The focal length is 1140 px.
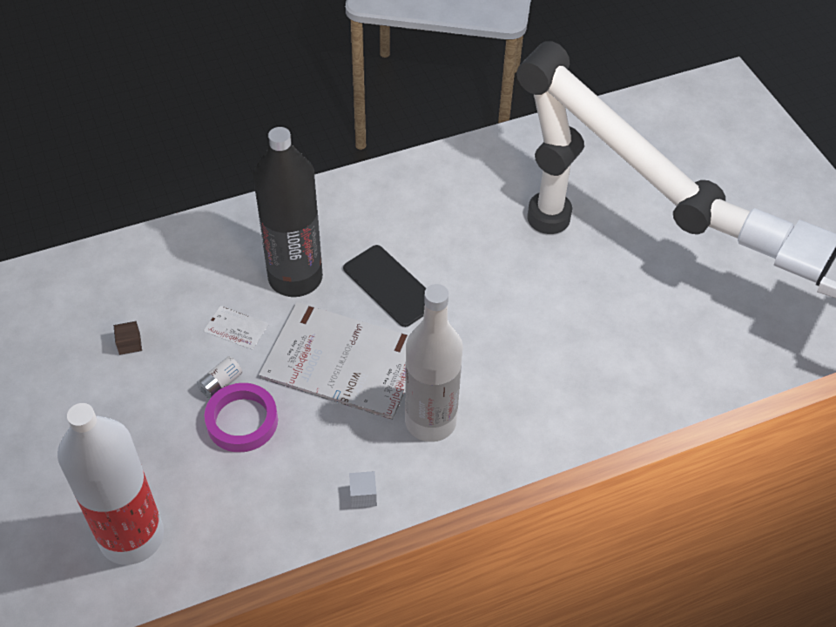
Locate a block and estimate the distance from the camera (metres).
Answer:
(363, 489), 1.556 metres

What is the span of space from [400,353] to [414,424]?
0.467 ft

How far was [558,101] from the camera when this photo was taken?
5.558 feet

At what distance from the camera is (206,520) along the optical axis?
5.131 feet

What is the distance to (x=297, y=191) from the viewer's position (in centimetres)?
161.2

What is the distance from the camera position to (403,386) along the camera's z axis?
1.688 m

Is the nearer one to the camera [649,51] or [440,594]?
[440,594]

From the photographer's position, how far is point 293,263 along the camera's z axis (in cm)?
172.9

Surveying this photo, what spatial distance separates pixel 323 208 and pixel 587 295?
0.463 metres

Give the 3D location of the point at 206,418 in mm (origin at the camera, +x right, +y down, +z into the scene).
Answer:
(-302, 150, 1633)

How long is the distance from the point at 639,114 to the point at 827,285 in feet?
2.086

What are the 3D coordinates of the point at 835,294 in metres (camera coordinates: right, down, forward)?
(0.560, -0.025, 1.530)

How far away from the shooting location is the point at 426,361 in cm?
149.0

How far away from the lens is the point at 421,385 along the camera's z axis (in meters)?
1.530

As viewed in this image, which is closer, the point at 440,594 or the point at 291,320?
the point at 440,594

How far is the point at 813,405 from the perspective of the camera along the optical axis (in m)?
0.991

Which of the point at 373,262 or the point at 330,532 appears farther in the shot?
the point at 373,262

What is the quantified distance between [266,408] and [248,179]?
1476 millimetres
